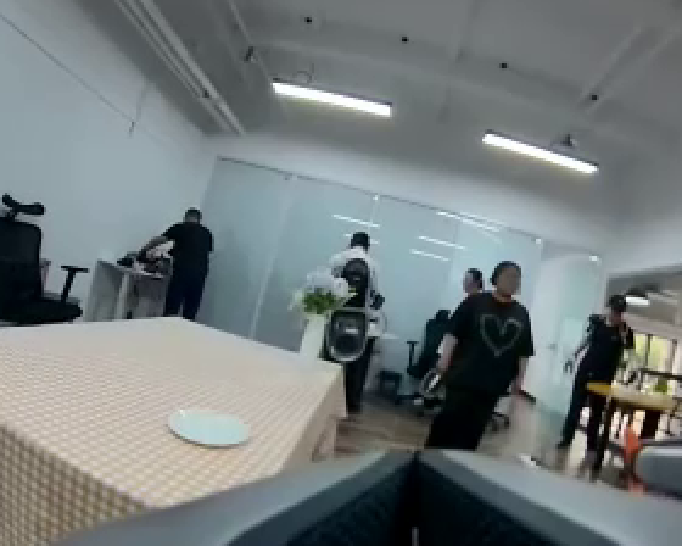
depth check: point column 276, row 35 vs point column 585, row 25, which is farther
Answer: The more distant is point column 276, row 35.
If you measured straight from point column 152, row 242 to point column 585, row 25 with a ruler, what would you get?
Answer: 4.63 metres or so.
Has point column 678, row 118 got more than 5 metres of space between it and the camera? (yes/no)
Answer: No.
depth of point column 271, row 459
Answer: 0.61 metres or so.
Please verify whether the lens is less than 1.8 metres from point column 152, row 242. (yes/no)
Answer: No.
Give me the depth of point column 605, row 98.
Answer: 2.88 metres or so.
